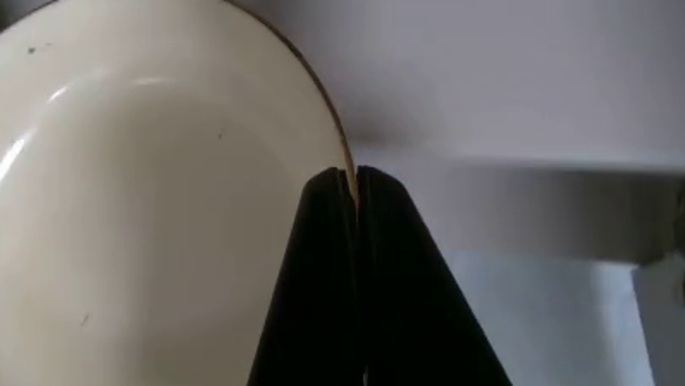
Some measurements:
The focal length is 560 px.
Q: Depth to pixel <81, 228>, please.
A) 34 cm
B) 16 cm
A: B)
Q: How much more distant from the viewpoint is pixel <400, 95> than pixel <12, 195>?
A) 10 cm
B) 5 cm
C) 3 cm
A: A)
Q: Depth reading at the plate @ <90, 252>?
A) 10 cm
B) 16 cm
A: B)
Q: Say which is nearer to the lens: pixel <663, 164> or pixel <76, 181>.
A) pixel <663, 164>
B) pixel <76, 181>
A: B)
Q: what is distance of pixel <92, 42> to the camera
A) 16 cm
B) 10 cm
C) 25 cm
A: A)
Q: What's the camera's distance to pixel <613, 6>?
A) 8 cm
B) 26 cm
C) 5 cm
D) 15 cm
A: B)
